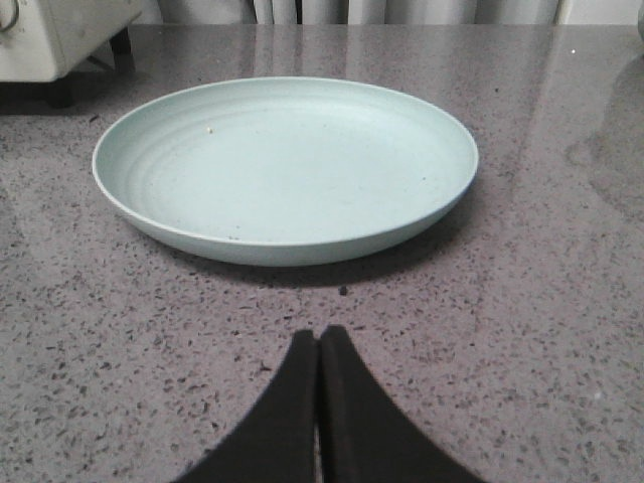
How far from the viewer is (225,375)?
6.73 inches

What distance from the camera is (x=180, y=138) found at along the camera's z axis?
312 mm

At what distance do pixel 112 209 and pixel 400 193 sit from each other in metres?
0.153

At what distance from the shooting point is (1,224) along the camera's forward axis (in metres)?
0.244

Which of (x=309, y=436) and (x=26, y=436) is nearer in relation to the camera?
(x=309, y=436)

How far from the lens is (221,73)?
443 mm

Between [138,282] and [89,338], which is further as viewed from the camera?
[138,282]

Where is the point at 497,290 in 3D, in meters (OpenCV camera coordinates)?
(0.073, 0.025, 0.210)

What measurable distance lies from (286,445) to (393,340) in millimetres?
121

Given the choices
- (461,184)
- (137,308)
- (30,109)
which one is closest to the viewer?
(137,308)

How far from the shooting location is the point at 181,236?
0.648ft

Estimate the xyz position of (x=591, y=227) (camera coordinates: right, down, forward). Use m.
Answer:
(0.134, -0.002, 0.250)

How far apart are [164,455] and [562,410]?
12.7 cm

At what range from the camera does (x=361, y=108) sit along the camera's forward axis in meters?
0.339

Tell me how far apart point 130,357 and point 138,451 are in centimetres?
3.8

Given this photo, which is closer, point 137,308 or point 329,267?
point 137,308

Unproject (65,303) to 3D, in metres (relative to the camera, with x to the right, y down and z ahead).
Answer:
(-0.104, 0.029, 0.199)

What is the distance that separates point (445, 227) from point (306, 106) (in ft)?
0.499

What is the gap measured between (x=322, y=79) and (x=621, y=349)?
0.818 ft

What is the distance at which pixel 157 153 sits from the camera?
0.295 meters

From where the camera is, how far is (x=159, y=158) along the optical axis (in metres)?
0.292

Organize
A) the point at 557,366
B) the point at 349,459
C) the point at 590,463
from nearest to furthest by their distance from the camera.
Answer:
the point at 349,459 < the point at 590,463 < the point at 557,366

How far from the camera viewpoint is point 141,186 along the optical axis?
265 mm
